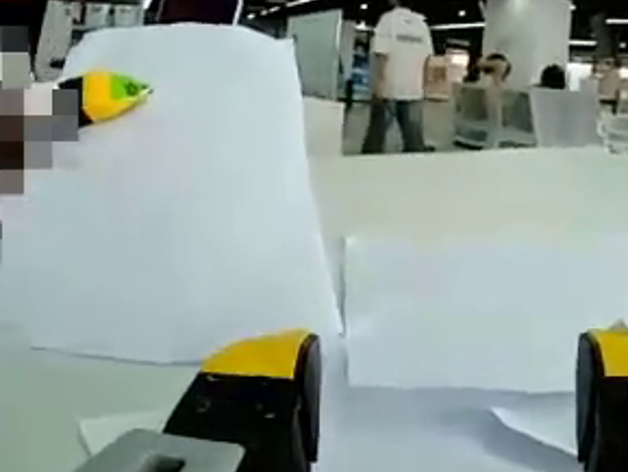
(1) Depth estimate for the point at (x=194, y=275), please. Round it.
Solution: 22 cm
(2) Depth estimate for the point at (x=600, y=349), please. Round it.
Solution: 9 cm
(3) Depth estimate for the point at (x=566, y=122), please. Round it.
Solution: 137 cm
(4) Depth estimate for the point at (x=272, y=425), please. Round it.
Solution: 8 cm
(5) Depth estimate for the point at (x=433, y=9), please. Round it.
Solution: 484 cm
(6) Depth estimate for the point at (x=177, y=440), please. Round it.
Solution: 7 cm
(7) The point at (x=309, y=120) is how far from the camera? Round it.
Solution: 211 cm
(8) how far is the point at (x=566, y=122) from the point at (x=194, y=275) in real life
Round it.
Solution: 153 cm
